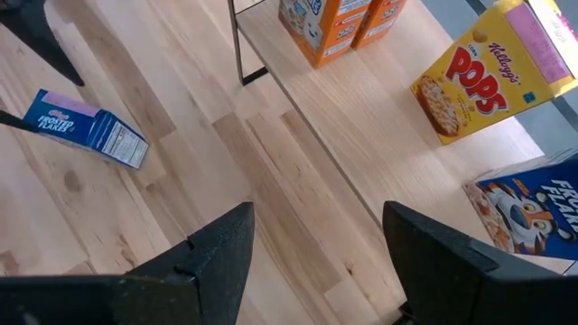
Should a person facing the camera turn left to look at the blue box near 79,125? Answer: no
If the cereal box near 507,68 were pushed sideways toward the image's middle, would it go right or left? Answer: left
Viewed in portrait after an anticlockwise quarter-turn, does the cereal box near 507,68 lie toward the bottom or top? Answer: top
